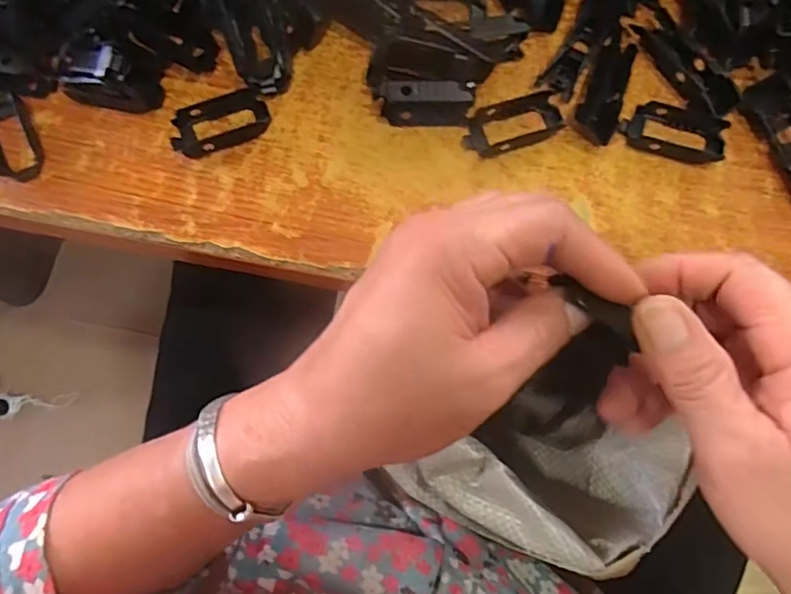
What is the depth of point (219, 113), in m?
0.279
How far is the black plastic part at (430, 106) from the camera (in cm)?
27.9
